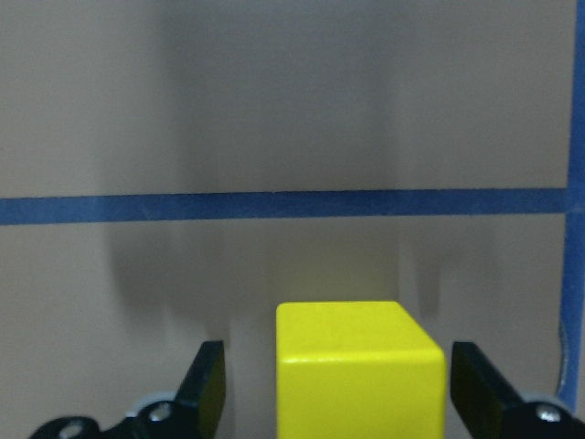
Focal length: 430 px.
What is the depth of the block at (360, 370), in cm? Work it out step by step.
Physical size ≈ 5.0 cm
Opposite edges: (277, 370), (445, 370)
Size in pixels = 445 - 277 = 168 px
Depth = focal length × physical size / size in pixels = 430 × 5.0 / 168 = 12.8 cm
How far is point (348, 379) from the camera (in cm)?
12.6
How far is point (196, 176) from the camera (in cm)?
16.7
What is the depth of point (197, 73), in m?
0.162
